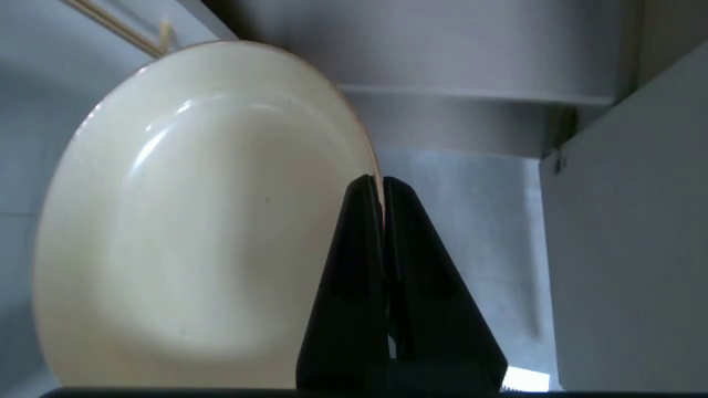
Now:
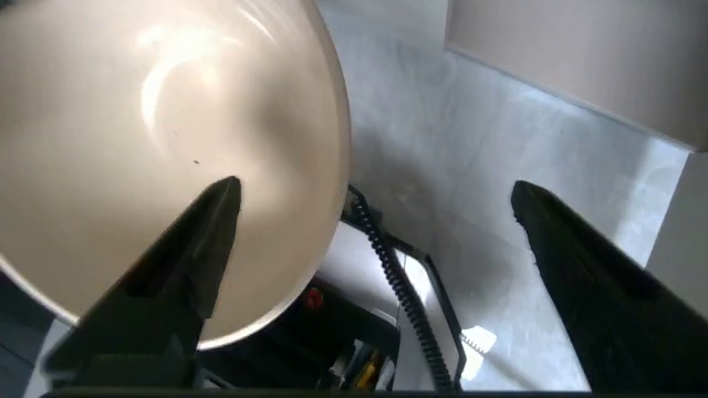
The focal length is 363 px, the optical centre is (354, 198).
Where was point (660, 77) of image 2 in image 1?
[488, 123]
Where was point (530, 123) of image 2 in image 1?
[430, 177]
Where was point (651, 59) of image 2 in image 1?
[476, 113]
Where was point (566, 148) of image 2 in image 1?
[463, 187]
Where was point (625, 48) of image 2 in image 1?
[457, 111]
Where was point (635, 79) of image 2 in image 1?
[473, 129]
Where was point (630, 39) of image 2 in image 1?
[457, 105]
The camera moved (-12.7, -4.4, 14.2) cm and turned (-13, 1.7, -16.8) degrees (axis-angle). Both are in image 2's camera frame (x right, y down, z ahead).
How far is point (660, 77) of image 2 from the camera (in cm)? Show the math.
Match in image 1: (488, 123)
Lens distortion: small
With the camera's turn undone = (488, 123) rotated by (13, -1.7, 16.8) degrees = (513, 78)
Disparity in x = 513 − 660 = -147 px
Pixels from centre = 513 − 354 = 159 px
Depth = (focal length × move right − pixels from centre × move ahead) / disparity = (363 × (-12.7) − 159 × 14.2) / (-147) = (-4610.1 − 2257.8) / (-147) = -6867.9 / (-147) = 46.7 cm
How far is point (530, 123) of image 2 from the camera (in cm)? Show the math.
Match in image 1: (430, 177)
Lens distortion: small
With the camera's turn undone = (430, 177) rotated by (13, -1.7, 16.8) degrees = (436, 116)
Disparity in x = 436 − 530 = -94 px
Pixels from centre = 436 − 354 = 82 px
Depth = (focal length × move right − pixels from centre × move ahead) / disparity = (363 × (-12.7) − 82 × 14.2) / (-94) = (-4610.1 − 1164.4) / (-94) = -5774.5 / (-94) = 61.4 cm
